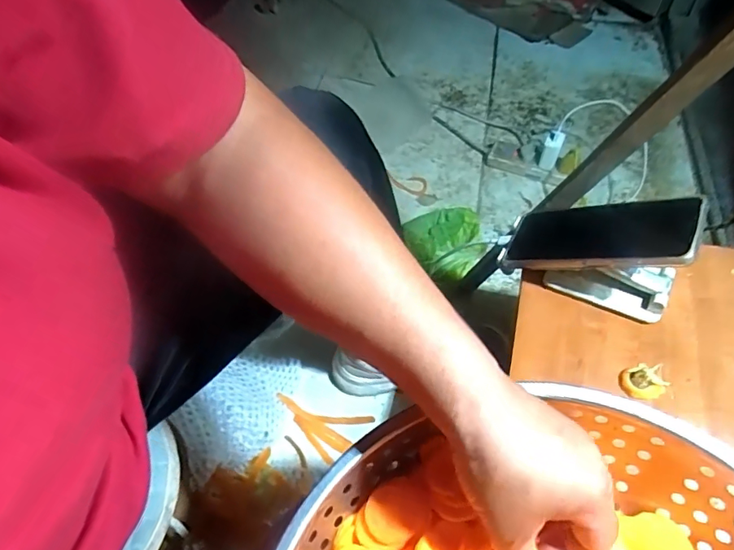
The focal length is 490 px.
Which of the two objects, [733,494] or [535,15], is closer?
[733,494]

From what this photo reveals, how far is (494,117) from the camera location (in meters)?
1.038

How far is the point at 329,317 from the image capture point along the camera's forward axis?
0.265 metres

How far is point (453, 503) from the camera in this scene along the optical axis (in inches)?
12.50

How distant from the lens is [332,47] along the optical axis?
121.7cm

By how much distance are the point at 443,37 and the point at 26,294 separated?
120.1cm

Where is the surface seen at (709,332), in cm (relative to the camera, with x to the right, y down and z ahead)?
(31.3, 5.3, 44.5)

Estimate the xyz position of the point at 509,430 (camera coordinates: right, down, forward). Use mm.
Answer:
(73, 80, 250)

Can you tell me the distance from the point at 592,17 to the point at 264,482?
1.286 meters

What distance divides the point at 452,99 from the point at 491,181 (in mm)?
248

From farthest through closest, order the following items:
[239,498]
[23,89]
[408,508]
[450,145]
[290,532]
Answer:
[450,145], [239,498], [408,508], [290,532], [23,89]

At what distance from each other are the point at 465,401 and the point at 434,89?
0.981 m

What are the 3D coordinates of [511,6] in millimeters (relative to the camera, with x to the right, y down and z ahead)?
(375, -697, 1265)

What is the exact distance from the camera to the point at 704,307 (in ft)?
1.494

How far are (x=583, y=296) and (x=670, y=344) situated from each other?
83 millimetres

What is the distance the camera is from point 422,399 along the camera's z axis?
26.2cm

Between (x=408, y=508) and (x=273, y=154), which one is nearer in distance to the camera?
(x=273, y=154)

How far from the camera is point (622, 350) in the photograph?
1.455 feet

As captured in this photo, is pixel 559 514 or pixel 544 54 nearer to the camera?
pixel 559 514

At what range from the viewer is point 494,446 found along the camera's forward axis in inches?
9.70

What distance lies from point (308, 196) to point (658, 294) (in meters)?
0.362

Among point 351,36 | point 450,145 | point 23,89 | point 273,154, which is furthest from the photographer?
point 351,36

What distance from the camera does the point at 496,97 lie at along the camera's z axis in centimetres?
106.6
